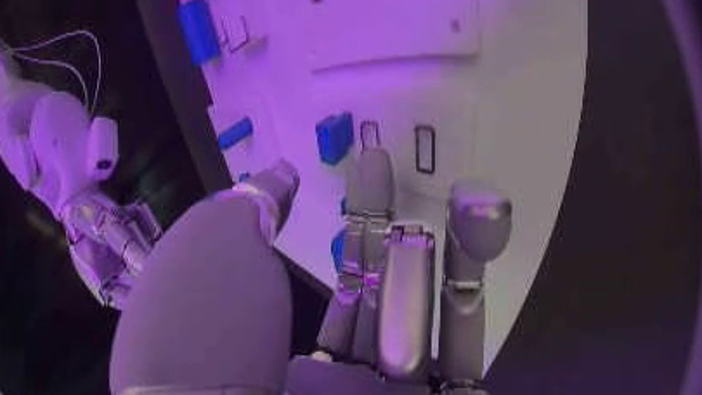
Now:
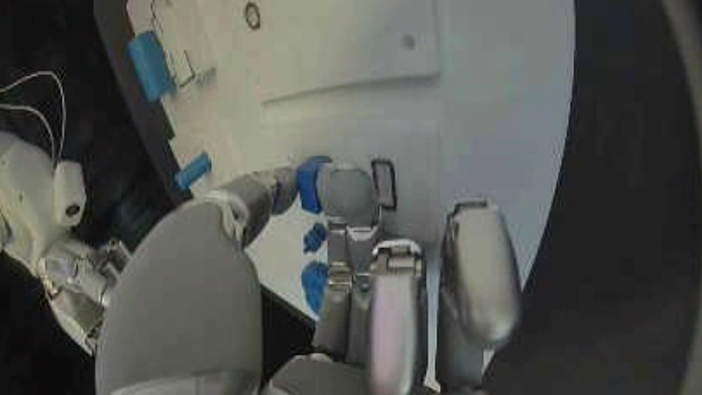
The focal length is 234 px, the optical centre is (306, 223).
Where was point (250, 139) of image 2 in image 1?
[297, 105]
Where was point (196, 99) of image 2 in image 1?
[244, 66]
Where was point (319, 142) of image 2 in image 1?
[366, 109]
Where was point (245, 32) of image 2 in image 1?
[305, 4]
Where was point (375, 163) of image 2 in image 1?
[418, 129]
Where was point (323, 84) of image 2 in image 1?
[377, 55]
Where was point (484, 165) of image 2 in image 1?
[512, 138]
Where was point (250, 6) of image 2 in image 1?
out of view
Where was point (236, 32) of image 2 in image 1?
[296, 3]
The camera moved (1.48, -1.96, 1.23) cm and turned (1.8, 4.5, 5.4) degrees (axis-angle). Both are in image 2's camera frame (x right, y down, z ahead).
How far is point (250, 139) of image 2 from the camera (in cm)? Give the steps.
In image 1: (297, 105)
Lens distortion: too large to triangulate
Estimated depth: about 17.9 cm
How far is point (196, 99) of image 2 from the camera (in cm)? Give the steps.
In image 1: (244, 66)
Lens distortion: too large to triangulate
Estimated depth: about 20.7 cm
